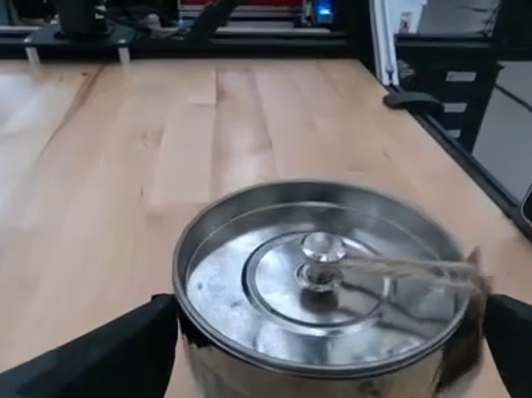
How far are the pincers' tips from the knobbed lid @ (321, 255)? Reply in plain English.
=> The distance from the fingertips to the knobbed lid @ (321, 255) is 1.8 cm.
